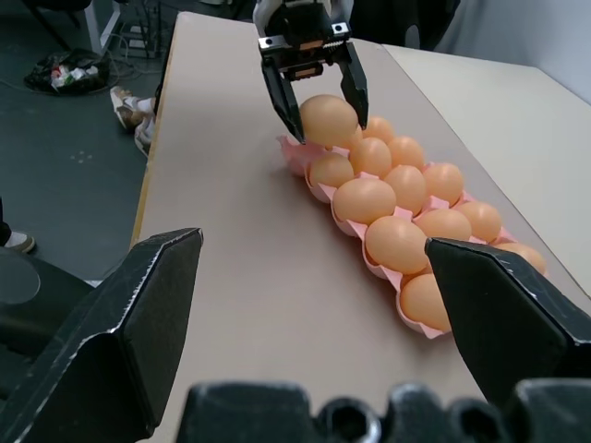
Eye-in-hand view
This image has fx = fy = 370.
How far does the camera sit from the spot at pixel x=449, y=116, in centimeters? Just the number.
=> 52.3
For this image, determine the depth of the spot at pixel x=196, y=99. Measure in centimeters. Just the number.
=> 43.1
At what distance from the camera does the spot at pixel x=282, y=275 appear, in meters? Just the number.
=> 0.269
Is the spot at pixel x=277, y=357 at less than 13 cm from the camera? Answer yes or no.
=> no
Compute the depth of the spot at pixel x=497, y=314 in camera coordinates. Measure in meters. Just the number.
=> 0.071
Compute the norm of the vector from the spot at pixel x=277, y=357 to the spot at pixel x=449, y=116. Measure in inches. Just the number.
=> 17.7
